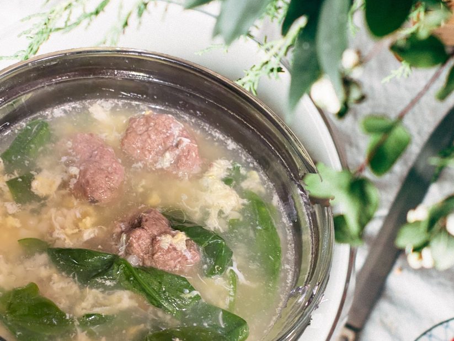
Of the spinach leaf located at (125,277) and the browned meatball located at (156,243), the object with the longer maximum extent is the spinach leaf.
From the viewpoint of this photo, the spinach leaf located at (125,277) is 37.7 cm away.
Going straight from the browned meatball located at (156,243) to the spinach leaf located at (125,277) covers 2.2 cm.
